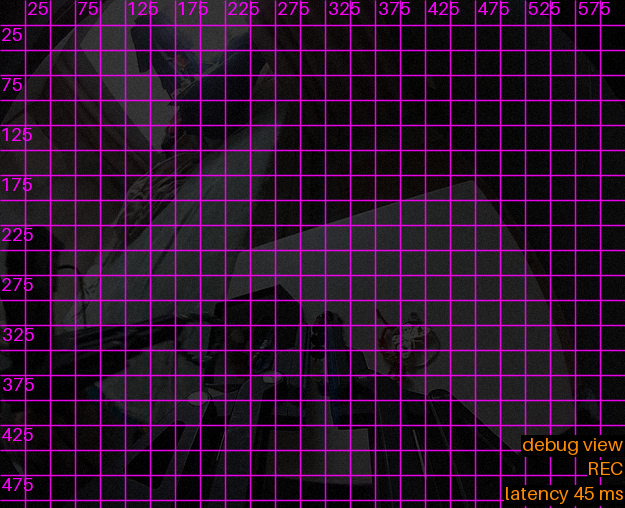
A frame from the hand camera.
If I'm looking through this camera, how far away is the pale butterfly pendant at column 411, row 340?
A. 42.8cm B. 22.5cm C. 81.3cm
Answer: B.
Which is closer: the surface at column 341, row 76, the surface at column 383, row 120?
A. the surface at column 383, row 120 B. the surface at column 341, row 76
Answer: B.
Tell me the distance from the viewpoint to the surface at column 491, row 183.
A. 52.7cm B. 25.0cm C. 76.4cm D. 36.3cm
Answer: C.
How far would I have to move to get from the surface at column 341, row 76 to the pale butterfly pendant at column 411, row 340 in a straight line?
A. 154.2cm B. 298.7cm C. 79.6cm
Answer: A.
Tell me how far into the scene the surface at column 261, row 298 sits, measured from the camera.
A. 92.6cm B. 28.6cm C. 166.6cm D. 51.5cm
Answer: B.
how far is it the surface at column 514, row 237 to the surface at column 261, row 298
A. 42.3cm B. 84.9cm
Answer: B.
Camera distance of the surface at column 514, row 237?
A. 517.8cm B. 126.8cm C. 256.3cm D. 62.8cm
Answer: D.
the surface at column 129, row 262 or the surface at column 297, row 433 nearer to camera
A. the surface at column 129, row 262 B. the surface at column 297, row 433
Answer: B.
